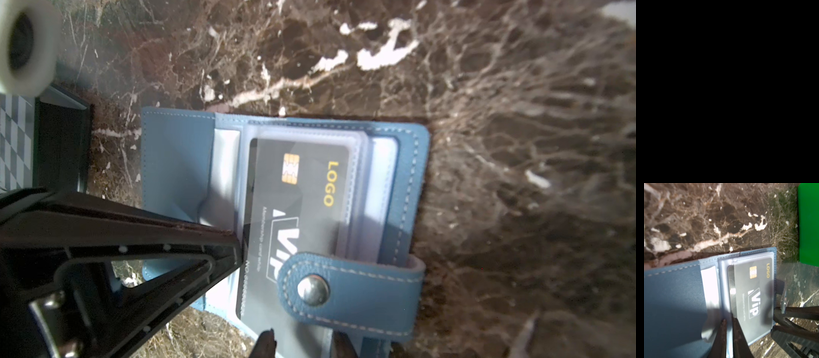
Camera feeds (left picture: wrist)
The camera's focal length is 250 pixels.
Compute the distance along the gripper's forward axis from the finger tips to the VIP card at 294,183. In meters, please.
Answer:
0.034
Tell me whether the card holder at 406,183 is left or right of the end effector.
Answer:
right
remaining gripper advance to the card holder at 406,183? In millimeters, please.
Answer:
15
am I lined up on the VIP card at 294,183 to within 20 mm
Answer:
no
